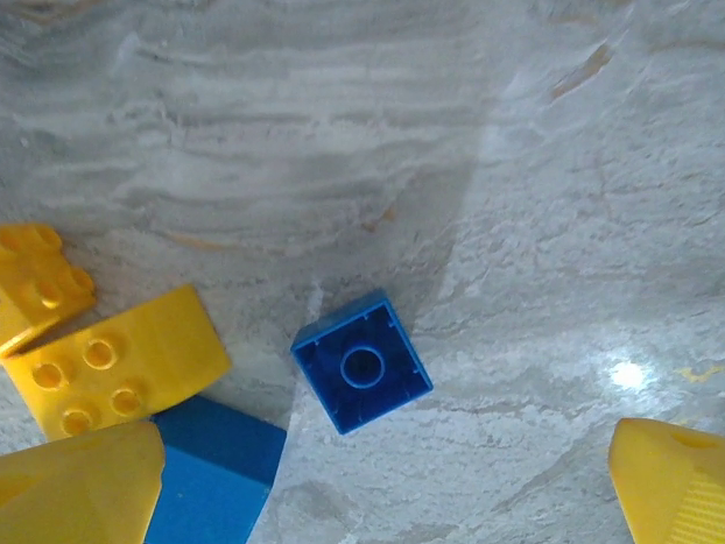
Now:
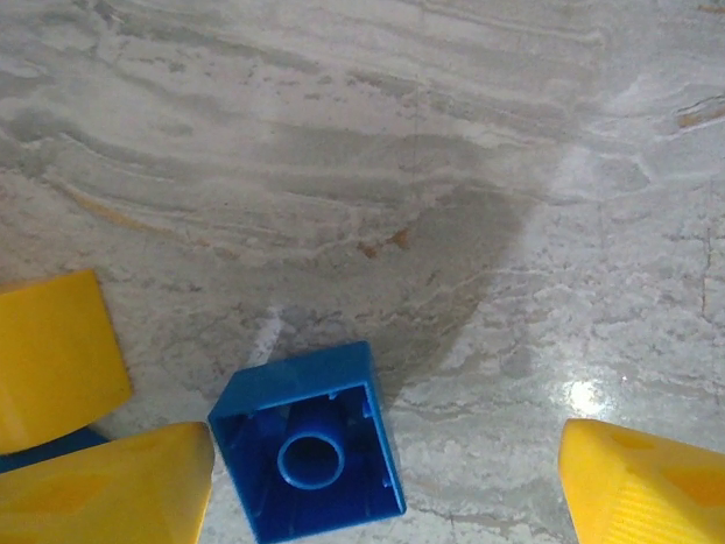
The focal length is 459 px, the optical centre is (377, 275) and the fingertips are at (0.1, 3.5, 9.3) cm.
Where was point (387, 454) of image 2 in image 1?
[411, 352]
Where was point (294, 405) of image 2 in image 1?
[343, 334]
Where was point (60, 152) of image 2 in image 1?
[157, 210]
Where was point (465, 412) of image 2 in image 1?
[464, 327]
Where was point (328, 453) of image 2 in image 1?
[373, 360]
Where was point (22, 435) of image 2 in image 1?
[170, 395]
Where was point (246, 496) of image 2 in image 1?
[325, 400]
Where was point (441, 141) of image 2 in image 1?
[399, 145]
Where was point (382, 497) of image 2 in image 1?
[415, 383]
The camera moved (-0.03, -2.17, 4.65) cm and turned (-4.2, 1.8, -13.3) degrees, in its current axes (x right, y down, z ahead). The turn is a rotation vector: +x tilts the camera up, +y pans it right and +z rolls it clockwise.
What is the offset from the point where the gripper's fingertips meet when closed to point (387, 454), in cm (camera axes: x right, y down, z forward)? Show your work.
In image 1: (411, 352)
Lens distortion: small
Corrected for the turn = (411, 352) rotated by (4.2, -1.8, 13.3) degrees = (382, 322)
Parallax in y = 322 - 454 = -132 px
Pixels from centre = 322 - 275 = 47 px
Depth = (focal length * move down - pixels from centre * move ahead) / parallax = (459 * (-2.17) - 47 * 4.65) / (-132) = (-996.03 - 218.55) / (-132) = -1214.58 / (-132) = 9.2 cm
Right of the camera = (x - centre x) * depth / focal length = (387 - 377) * 9.2 / 459 = 0.2 cm
Down from the camera = (y - centre y) * depth / focal length = (454 - 275) * 9.2 / 459 = 3.6 cm
Offset = (right, down, depth) - fingertips = (0.2, 3.6, 9.2) - (0.1, 3.5, 9.3) = (0.1, 0.1, -0.1) cm
Between the fingers? yes
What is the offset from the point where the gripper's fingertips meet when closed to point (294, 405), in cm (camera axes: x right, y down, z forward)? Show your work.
In image 1: (343, 334)
Lens distortion: small
Corrected for the turn = (343, 334) rotated by (4.2, -1.8, 13.3) degrees = (320, 289)
Parallax in y = 289 - 405 = -116 px
Pixels from centre = 289 - 275 = 14 px
Depth = (focal length * move down - pixels from centre * move ahead) / parallax = (459 * (-2.17) - 14 * 4.65) / (-116) = (-996.03 - 65.1) / (-116) = -1061.13 / (-116) = 9.1 cm
Right of the camera = (x - centre x) * depth / focal length = (294 - 377) * 9.1 / 459 = -1.6 cm
Down from the camera = (y - centre y) * depth / focal length = (405 - 275) * 9.1 / 459 = 2.6 cm
Offset = (right, down, depth) - fingertips = (-1.6, 2.6, 9.1) - (0.1, 3.5, 9.3) = (-1.7, -0.9, -0.2) cm
Between the fingers? yes
